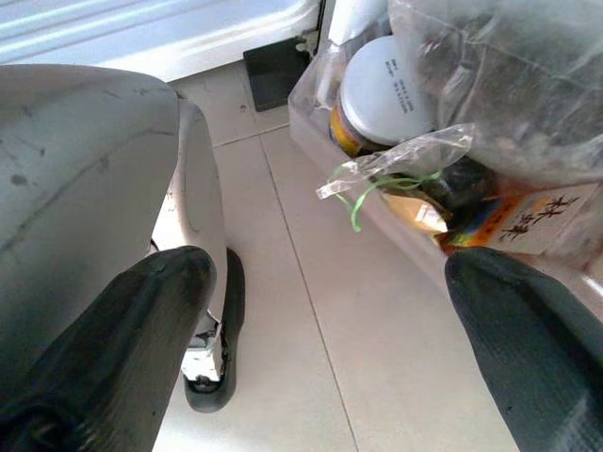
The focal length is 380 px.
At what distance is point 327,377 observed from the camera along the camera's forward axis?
53.9 centimetres

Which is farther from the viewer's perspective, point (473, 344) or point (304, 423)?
point (304, 423)

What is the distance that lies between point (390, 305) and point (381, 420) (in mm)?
159

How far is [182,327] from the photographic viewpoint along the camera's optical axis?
85 millimetres

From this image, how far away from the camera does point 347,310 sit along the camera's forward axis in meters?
0.554

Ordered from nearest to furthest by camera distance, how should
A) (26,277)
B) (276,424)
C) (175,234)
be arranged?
1. (26,277)
2. (175,234)
3. (276,424)

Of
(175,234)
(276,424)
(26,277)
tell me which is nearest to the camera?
(26,277)

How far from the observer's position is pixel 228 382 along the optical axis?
52.7 cm

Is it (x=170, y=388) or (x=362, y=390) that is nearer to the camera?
(x=170, y=388)

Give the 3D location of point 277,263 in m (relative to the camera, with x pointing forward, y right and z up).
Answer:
(0.570, -0.036, -0.061)

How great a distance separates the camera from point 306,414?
20.98 inches

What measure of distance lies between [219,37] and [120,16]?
15.6 cm

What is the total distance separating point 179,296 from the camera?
83 mm

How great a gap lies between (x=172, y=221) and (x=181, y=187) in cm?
1.9

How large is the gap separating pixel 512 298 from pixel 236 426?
54.4cm

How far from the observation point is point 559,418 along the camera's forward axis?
0.208ft

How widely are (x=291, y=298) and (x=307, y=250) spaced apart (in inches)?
2.89

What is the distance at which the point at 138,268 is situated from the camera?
0.079 m

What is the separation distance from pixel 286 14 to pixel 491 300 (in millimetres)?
580

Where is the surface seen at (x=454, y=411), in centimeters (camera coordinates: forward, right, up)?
(53.1, 21.4, -26.6)

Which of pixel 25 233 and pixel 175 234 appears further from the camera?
pixel 175 234

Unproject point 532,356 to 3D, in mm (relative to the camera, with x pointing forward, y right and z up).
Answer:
(68, 42, -24)

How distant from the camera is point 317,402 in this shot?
21.04 inches
